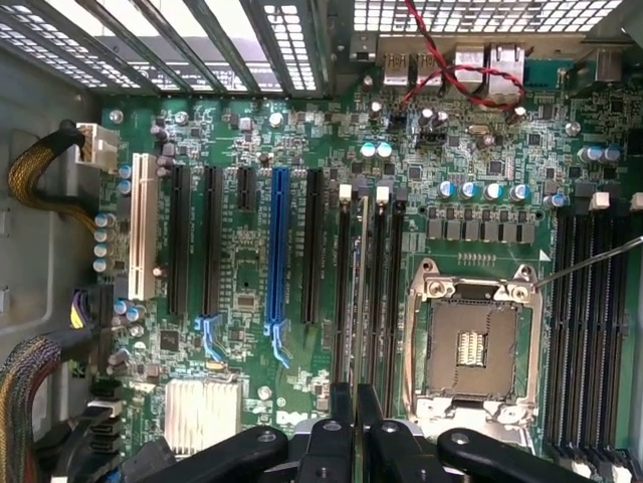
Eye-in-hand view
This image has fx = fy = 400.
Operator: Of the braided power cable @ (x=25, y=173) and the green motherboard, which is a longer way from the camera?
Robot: the green motherboard
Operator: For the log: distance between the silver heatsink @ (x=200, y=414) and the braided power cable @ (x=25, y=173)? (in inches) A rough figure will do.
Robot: roughly 6 inches
